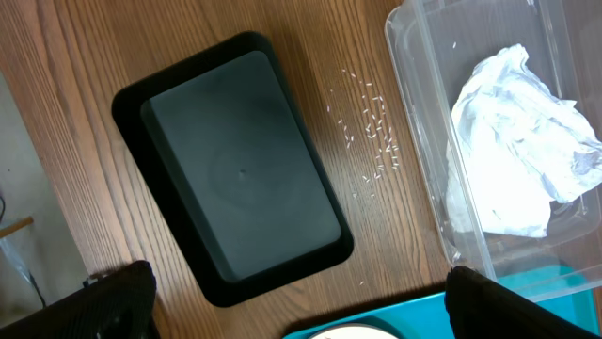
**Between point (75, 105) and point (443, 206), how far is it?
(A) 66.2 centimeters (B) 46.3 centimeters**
(B)

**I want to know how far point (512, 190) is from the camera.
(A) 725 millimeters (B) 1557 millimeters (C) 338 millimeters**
(C)

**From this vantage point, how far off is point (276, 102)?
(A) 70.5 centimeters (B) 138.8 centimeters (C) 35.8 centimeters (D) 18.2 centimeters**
(C)

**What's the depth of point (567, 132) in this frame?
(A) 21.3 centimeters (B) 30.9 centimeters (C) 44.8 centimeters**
(B)

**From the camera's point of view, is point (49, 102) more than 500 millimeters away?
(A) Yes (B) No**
(B)

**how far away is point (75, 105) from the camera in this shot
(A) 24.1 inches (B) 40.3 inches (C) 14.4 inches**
(C)

